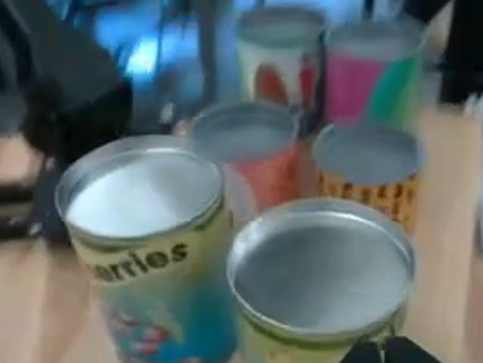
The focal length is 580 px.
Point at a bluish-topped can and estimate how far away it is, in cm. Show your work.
Location: (142, 209)
Edge pixels: (95, 285), (231, 229)
Size in the image = √((231 − 95)² + (285 − 229)²) = 147 px
Physical size ≈ 5.9 cm
Distance from the camera = focal length × physical size / size in the image = 580 × 5.9 / 147 = 23.3 cm
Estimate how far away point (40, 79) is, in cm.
45.5
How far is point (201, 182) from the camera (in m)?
0.233
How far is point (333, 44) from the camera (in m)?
0.347
